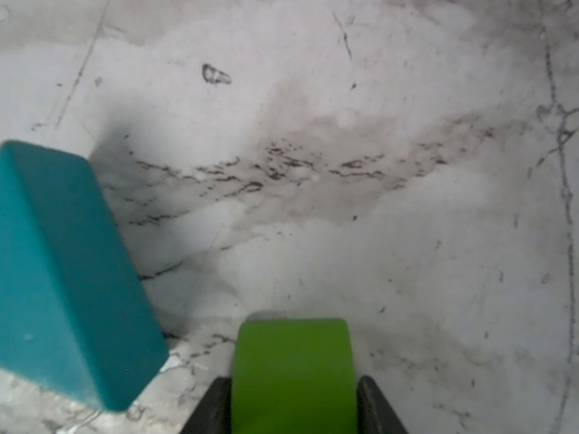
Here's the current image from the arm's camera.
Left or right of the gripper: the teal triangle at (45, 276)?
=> For alignment with the teal triangle at (45, 276), the direction of travel is left.
